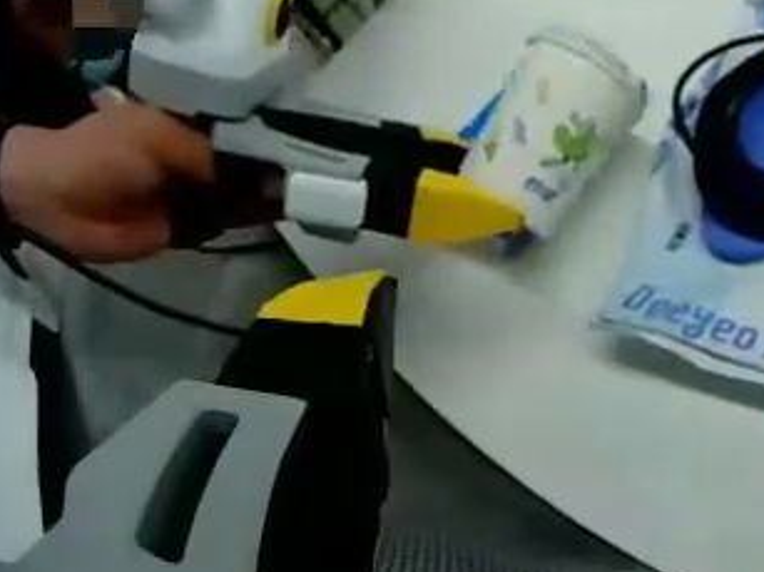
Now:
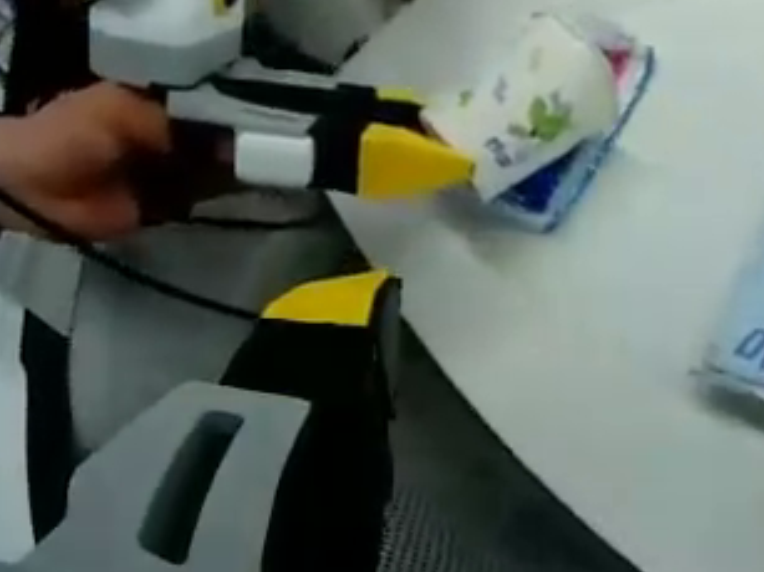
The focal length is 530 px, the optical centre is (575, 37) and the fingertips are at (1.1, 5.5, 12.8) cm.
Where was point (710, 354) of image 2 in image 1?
[603, 308]
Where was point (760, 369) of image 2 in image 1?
[644, 317]
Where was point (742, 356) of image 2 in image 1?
[629, 308]
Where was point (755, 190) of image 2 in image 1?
[640, 170]
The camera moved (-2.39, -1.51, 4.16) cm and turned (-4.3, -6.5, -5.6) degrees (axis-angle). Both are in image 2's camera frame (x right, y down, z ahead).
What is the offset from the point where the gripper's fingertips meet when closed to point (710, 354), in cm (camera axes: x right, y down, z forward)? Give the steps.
Match in image 1: (603, 308)
Lens distortion: too large to triangulate
Depth by eye: about 16.2 cm
Right of the camera: about 4.9 cm
Down from the camera: about 11.4 cm
Offset = (right, down, depth) - fingertips = (4.9, 11.4, 16.2) - (1.1, 5.5, 12.8) = (3.8, 5.9, 3.4) cm
Between the fingers? no
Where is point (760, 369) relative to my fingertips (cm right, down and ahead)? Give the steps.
Match in image 1: (644, 317)
Lens distortion: too large to triangulate
Depth by eye: about 14.8 cm
Right of the camera: about 6.3 cm
Down from the camera: about 11.4 cm
Offset = (right, down, depth) - fingertips = (6.3, 11.4, 14.8) - (1.1, 5.5, 12.8) = (5.2, 5.9, 2.0) cm
Between the fingers? no
